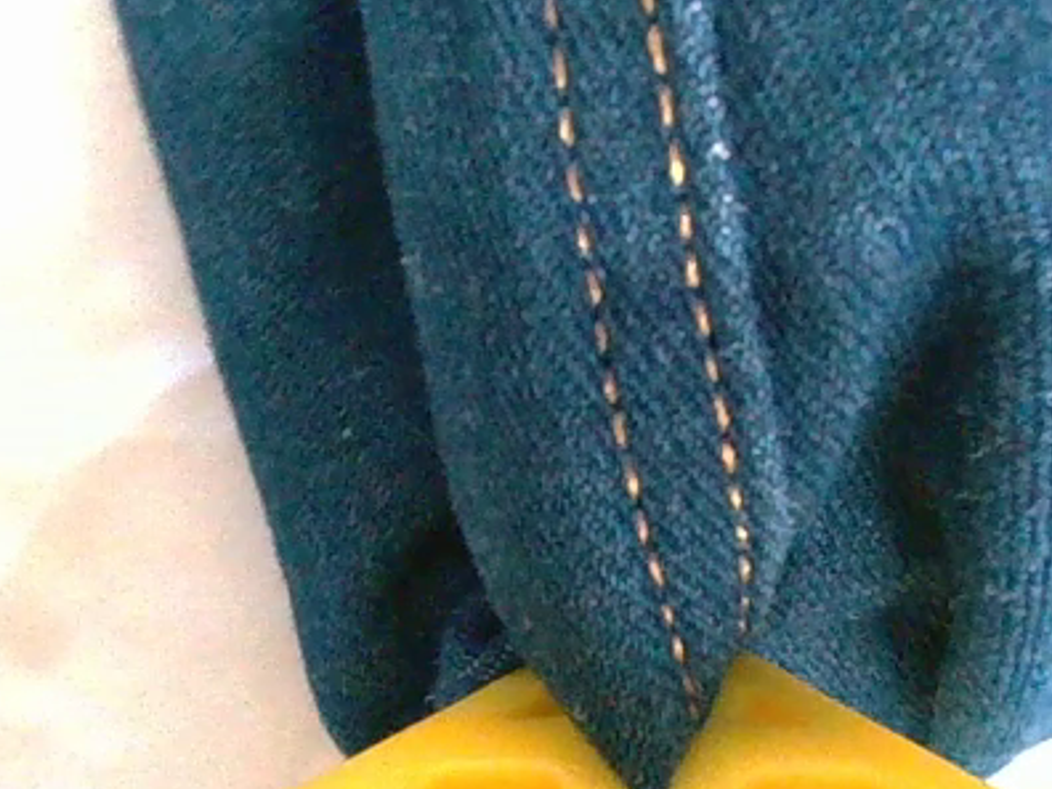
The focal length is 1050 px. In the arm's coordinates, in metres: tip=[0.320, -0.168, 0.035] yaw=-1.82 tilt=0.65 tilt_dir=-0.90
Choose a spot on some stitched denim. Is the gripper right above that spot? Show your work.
Stitched denim: pixel (915, 142)
Going straight down, the gripper lands at: (562, 658)
Gap right in the image: about 0.008 m
Gap up in the image: about 0.049 m
Image right, in the arm's axes = (cos(yaw), sin(yaw)) = (cos(-1.82), sin(-1.82)) = (-0.247, -0.969)
Image up, in the arm's axes = (-sin(yaw), cos(yaw)) = (0.969, -0.247)
Move = gap right * image right + gap up * image up = 0.008 * (-0.247, -0.969) + 0.049 * (0.969, -0.247) = (0.046, -0.020) m
New position = tip + move = (0.320, -0.168) + (0.046, -0.020) = (0.366, -0.188) m
Length of the move = sqrt(0.046^2 + (-0.020)^2) = 0.050 m
Lined up (within 0.02 m)? 0.050 >= 0.02, so no
